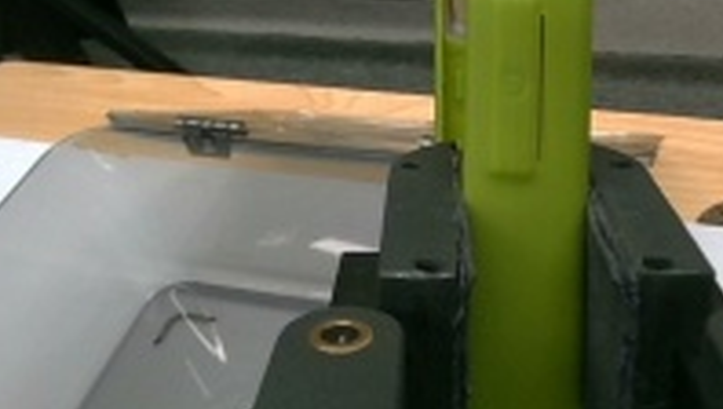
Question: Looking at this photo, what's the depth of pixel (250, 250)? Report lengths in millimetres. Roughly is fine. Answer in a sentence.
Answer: The camera is 402 mm from pixel (250, 250).

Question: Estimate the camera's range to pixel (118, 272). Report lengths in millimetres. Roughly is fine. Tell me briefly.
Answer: Looks like 376 mm.

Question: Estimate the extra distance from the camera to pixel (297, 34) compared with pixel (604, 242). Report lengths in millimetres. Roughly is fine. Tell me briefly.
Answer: Something like 1560 mm.

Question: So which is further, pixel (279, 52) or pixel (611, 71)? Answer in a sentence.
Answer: Pixel (279, 52) is the farther one.

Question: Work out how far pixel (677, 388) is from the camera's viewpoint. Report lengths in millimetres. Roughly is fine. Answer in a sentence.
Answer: It's about 76 mm away.

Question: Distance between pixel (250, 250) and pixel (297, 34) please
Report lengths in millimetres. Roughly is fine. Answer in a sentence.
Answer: That's roughly 1298 mm.

